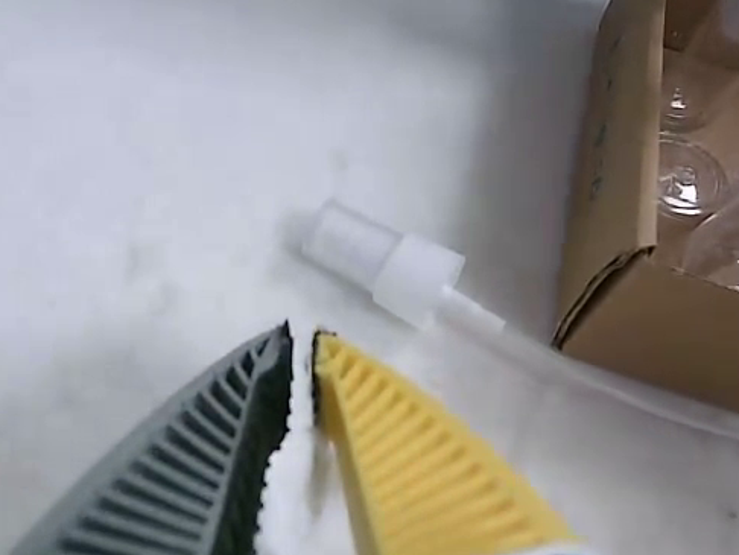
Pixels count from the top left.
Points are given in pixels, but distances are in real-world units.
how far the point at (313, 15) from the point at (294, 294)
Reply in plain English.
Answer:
Roughly 0.136 m.
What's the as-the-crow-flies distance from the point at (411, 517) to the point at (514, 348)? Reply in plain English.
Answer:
0.115 m or so.
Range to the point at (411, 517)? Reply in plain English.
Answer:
That's 0.089 m.
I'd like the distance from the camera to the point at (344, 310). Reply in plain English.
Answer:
Around 0.197 m.
